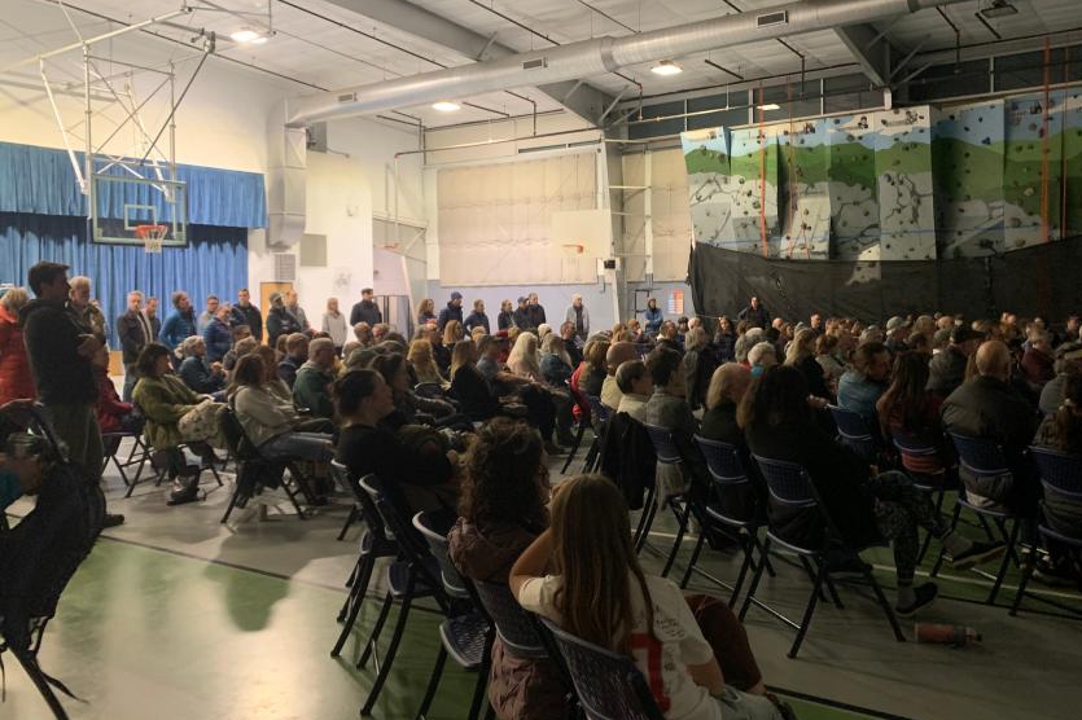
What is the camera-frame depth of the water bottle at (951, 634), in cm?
344.9
